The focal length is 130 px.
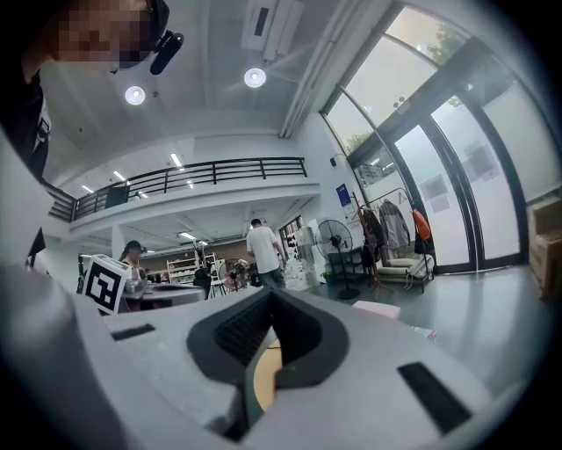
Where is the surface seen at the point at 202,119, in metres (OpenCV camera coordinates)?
(-2.057, -2.952, 2.882)

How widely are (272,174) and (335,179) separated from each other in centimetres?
159.5

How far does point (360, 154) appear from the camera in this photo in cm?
230.1

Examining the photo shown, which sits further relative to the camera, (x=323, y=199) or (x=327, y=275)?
(x=323, y=199)

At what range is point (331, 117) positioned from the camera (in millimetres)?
2777

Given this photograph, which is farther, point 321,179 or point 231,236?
point 231,236

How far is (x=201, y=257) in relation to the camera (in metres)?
3.10

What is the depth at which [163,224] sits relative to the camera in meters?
3.26

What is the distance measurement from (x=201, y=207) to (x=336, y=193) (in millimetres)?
3022

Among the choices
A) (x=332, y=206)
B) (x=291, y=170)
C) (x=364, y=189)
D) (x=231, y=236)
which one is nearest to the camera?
(x=364, y=189)

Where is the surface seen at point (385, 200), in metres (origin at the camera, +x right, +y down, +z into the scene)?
(1.770, -0.381, 1.763)

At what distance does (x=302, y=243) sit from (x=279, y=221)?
2.14 metres

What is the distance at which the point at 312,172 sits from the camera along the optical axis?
11.789 ft

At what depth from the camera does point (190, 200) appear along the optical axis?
8.196 feet

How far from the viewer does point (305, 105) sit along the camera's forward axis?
111.44 inches

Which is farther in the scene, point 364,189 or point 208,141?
point 208,141

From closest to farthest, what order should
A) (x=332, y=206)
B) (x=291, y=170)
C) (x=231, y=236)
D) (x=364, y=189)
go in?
(x=364, y=189) → (x=332, y=206) → (x=291, y=170) → (x=231, y=236)

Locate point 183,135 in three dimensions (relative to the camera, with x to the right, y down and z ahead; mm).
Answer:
(-2501, -2407, 2762)

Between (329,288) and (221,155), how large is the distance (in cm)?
424.6

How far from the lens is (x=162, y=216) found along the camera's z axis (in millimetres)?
2337

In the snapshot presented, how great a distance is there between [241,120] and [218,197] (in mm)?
2617

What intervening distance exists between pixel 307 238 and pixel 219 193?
8.182 ft

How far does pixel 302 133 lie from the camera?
3585 mm
